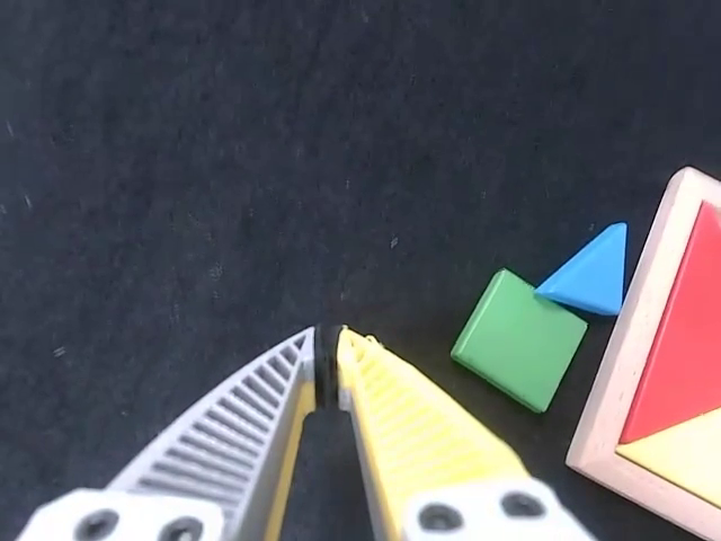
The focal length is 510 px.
For someone facing the lens head-on, which arm, right or left, could reach the blue triangle at (x=587, y=284) without crossing their body? Answer in JSON.
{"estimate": "left"}
The red triangle at (x=679, y=388) is not as close as the green square to which side edge of the photo, right or left? Answer in JSON.
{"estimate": "left"}
Rotating the picture 90 degrees counterclockwise, which would sit farther right, the red triangle at (x=679, y=388) or the blue triangle at (x=587, y=284)? Answer in JSON.
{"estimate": "the red triangle"}
Would the red triangle at (x=679, y=388) be right of centre in a horizontally flipped copy of this image? Answer in JSON.
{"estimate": "no"}
If a zoomed-in crop is centered on the green square and I want it on the yellow triangle at (x=682, y=453) instead, which way do I slide the crop, left or right? Answer in JSON.
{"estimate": "right"}
If you crop this photo from the top edge downward, is the yellow triangle at (x=682, y=453) the last of the two to be cut away, compared with the green square? Answer in JSON.
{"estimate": "yes"}
